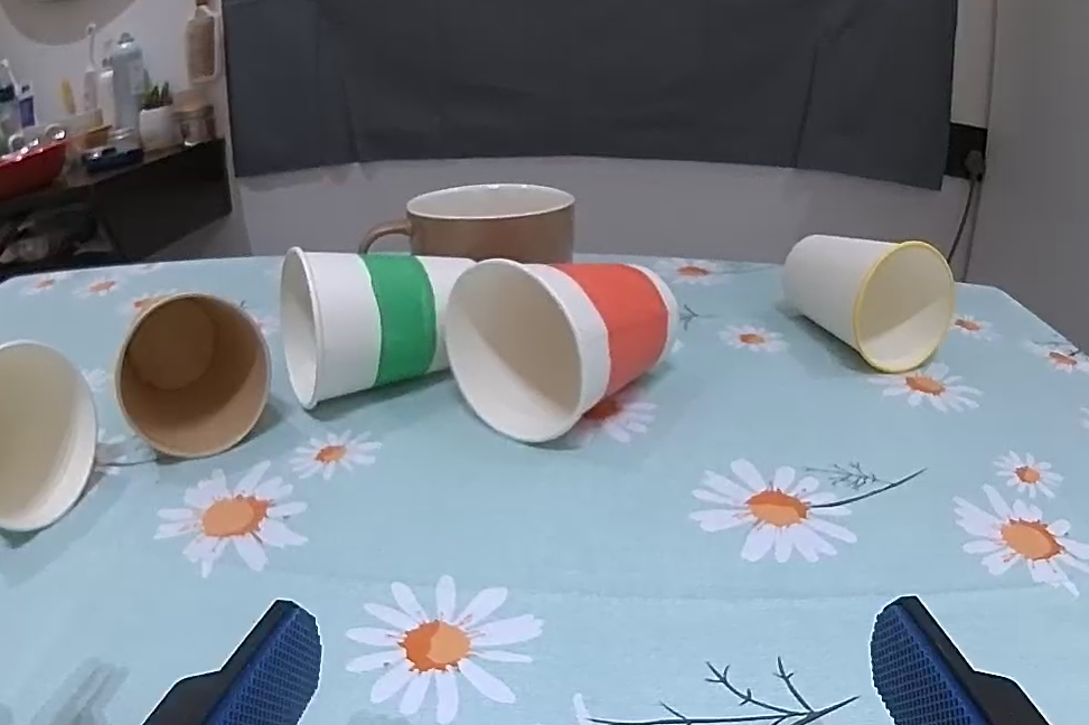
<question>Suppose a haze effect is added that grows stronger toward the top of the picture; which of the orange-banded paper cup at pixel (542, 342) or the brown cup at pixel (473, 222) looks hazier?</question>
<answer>the brown cup</answer>
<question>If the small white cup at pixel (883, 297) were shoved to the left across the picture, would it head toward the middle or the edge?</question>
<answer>the middle</answer>
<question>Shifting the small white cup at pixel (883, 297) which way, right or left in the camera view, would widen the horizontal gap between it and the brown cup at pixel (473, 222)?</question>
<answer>right</answer>
